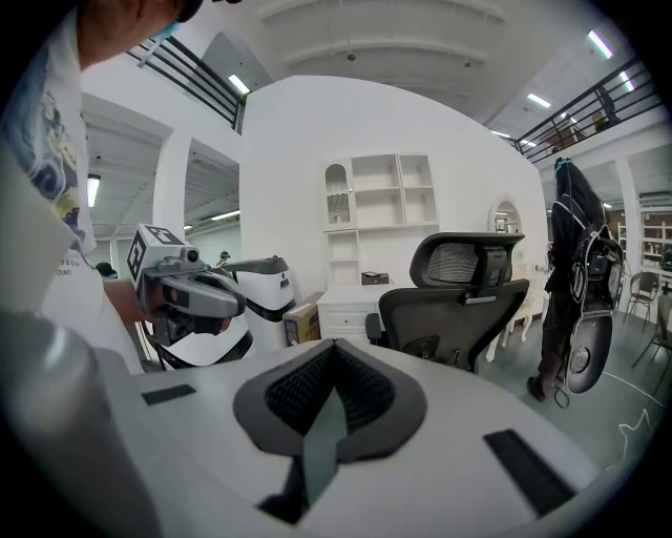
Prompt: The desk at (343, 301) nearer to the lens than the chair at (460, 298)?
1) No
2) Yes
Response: 1) No

